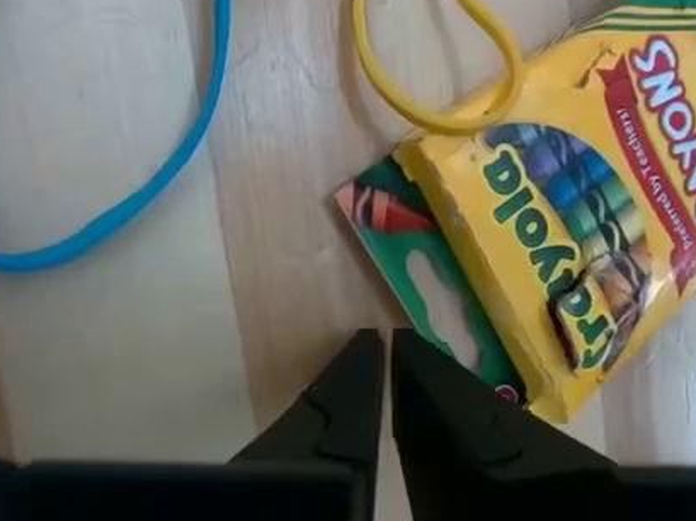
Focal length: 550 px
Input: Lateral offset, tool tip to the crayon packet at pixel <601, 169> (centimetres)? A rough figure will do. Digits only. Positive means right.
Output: +4
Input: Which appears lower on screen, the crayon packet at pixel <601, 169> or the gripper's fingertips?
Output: The gripper's fingertips.
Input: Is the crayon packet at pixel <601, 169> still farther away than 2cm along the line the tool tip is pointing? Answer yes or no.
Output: No.
